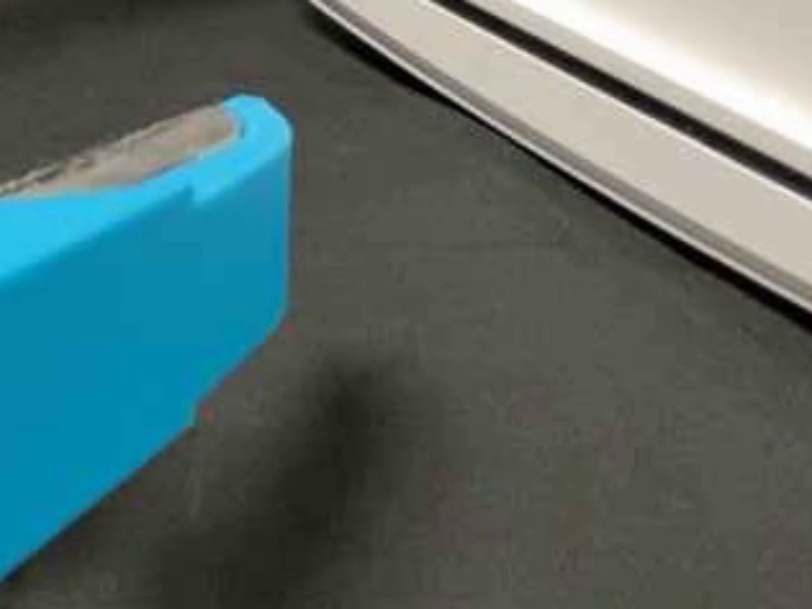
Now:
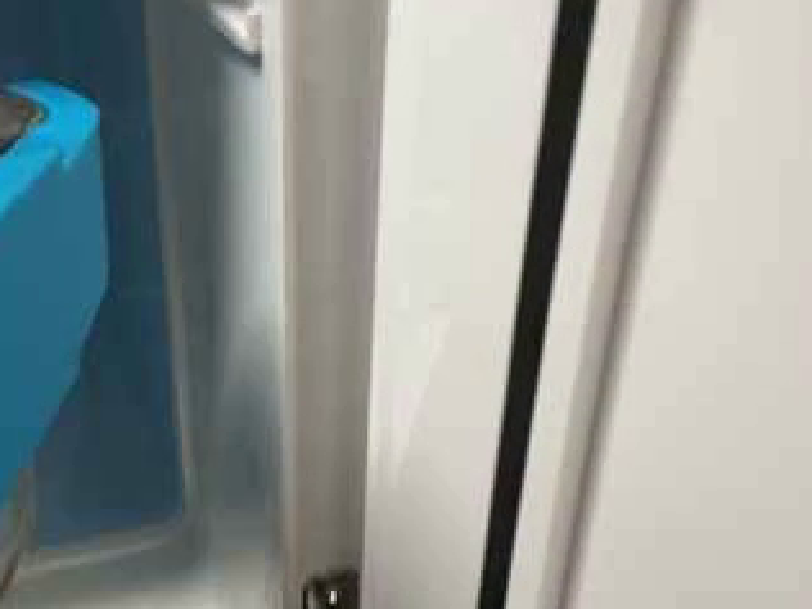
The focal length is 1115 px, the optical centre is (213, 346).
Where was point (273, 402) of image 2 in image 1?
out of view
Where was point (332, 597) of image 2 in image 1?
out of view
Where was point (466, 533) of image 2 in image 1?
out of view
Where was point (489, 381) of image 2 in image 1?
out of view
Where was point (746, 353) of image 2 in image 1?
out of view
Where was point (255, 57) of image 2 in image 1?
out of view
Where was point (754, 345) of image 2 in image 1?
out of view
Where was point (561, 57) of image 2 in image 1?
out of view
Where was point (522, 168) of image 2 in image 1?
out of view
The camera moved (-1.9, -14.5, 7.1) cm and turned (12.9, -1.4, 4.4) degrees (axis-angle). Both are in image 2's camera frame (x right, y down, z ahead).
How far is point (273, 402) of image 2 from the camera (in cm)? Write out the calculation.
In image 1: out of view, so can't triangulate
Depth ≈ 20.6 cm
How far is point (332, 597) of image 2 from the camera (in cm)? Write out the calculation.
In image 1: out of view, so can't triangulate
Depth ≈ 22.5 cm
